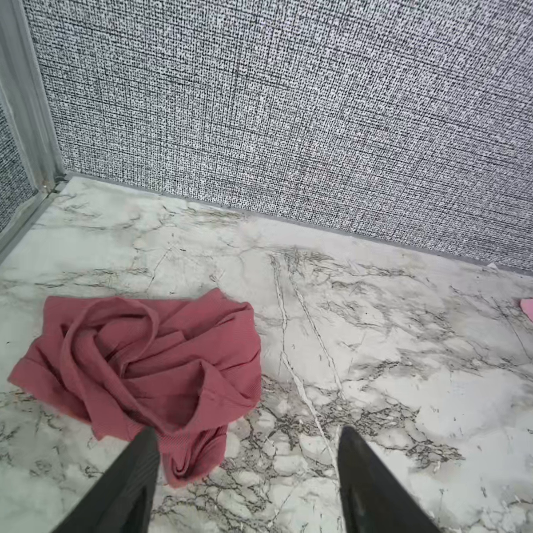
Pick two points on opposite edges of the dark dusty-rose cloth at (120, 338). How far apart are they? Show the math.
Real span ≈ 23.5 cm
Edge pixels: (51, 296), (243, 415)
Span in the image = √((243 − 51)² + (415 − 296)²) = 226 px
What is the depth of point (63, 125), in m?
0.47
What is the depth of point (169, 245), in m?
0.42
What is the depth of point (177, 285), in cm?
38.6
